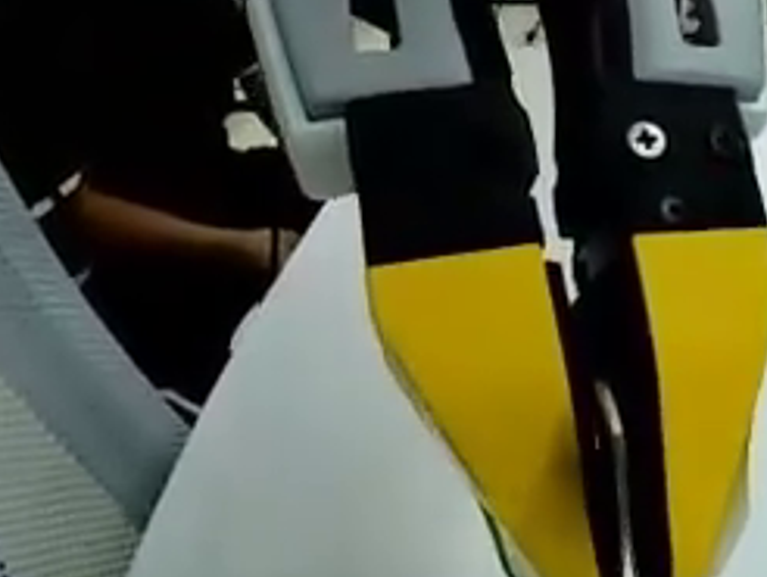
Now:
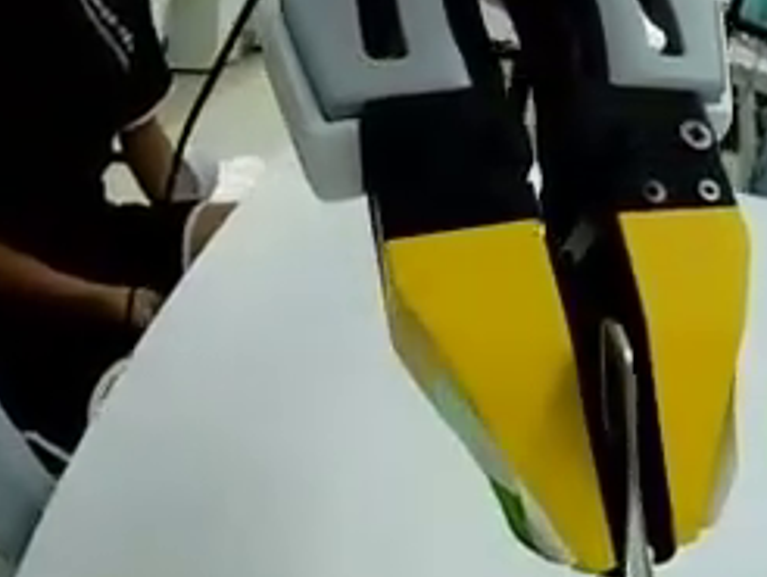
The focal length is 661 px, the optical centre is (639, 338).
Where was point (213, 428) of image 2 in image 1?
hidden
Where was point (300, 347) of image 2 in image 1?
hidden
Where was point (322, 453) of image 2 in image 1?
hidden
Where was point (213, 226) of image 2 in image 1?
hidden
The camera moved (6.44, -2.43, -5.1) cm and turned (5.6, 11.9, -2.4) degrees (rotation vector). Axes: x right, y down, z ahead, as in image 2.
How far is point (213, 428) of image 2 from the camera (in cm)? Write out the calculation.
In image 1: hidden, so can't triangulate
Estimated depth ~ 29.5 cm
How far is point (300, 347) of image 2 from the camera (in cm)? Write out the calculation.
In image 1: hidden, so can't triangulate
Estimated depth ~ 36.9 cm
